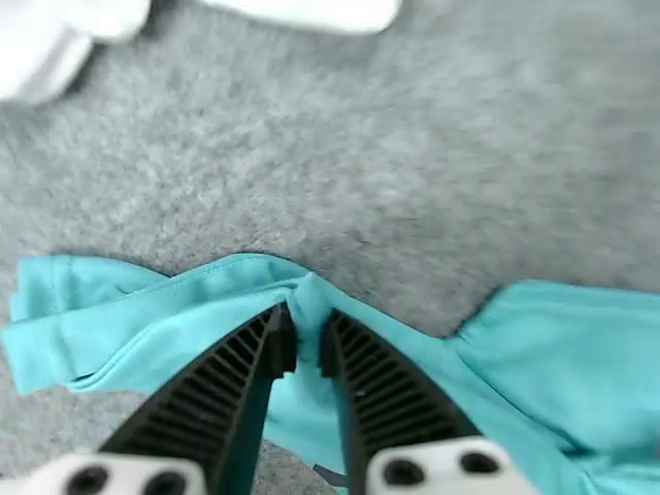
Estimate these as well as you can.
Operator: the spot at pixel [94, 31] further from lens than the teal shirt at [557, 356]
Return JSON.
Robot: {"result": false}
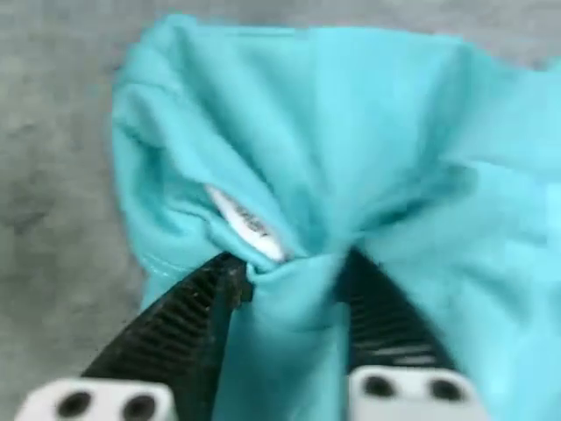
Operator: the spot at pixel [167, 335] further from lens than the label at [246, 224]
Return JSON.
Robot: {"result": false}
